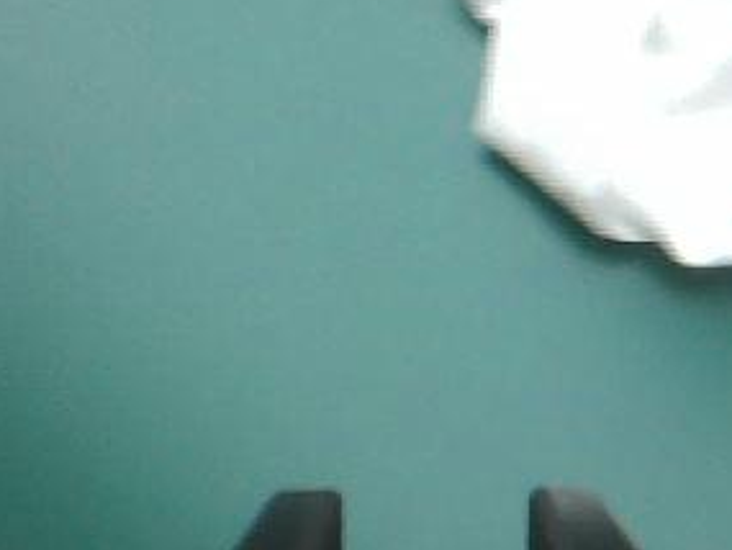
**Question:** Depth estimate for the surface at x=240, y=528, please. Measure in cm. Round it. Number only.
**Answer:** 39

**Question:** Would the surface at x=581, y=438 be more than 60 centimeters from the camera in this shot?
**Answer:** no

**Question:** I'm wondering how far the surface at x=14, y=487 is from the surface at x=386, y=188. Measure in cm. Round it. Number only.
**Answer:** 15

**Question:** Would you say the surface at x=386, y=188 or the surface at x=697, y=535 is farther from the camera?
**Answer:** surface at x=386, y=188

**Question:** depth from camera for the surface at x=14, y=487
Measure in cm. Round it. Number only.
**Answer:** 40

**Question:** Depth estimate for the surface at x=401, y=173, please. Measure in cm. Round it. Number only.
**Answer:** 42

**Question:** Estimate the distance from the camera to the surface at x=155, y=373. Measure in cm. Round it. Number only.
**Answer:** 41

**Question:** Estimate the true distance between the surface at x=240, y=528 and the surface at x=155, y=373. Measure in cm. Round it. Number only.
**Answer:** 6

